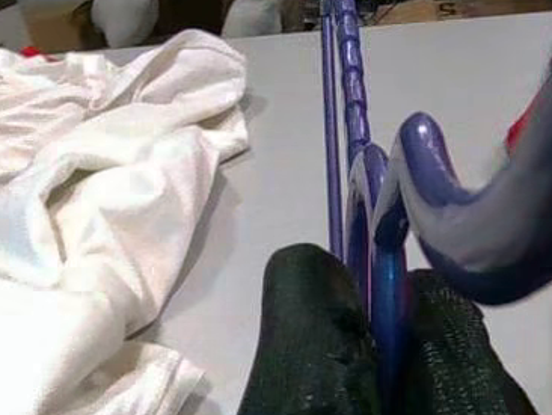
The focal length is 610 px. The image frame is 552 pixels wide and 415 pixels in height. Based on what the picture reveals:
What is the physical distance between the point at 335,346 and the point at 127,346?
23.4cm

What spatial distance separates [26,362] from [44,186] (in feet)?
0.333

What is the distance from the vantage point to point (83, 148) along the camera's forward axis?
36.4cm

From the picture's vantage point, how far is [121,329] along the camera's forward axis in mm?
268

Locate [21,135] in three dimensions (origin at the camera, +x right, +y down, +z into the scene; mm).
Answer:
(-186, -52, 464)

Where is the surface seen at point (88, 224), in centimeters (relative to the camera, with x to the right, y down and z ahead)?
(-8.8, 0.8, 29.3)

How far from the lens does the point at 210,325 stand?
11.81 inches

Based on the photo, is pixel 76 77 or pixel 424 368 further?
pixel 76 77

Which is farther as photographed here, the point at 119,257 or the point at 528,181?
the point at 119,257

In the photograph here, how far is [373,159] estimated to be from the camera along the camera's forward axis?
0.102m

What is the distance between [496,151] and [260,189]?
16.6 centimetres

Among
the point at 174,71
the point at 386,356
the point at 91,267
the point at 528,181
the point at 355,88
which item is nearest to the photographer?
the point at 528,181

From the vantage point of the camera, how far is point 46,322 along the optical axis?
240mm

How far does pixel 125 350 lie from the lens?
0.917 feet

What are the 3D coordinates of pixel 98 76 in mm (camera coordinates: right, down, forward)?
(-147, -109, 525)

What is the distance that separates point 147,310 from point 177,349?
2.4 centimetres

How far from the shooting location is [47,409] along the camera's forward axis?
22.5cm

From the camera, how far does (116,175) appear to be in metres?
0.324

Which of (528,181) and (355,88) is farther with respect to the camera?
(355,88)

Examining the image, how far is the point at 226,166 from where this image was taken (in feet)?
1.492

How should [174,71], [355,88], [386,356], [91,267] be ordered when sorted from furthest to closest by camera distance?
[174,71] → [91,267] → [355,88] → [386,356]

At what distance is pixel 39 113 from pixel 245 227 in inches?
7.76

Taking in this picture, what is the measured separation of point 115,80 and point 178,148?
16.6 cm
